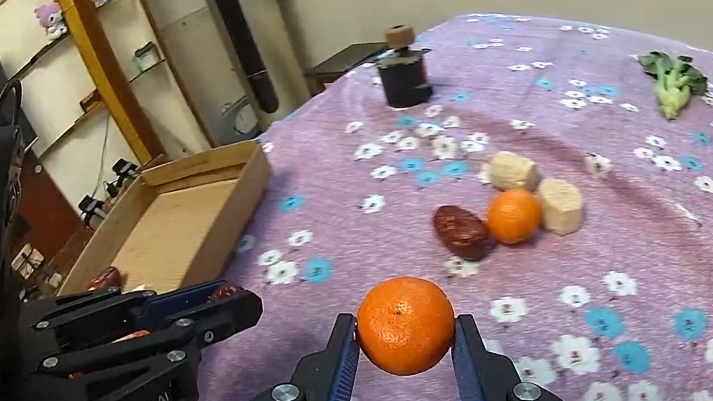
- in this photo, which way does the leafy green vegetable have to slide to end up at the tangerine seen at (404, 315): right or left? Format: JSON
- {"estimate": "left"}
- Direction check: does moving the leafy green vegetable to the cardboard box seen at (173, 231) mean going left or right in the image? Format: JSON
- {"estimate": "left"}
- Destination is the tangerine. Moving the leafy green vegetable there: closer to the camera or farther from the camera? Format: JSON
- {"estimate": "closer"}
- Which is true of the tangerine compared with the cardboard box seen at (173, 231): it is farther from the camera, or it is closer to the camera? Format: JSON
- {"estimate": "closer"}
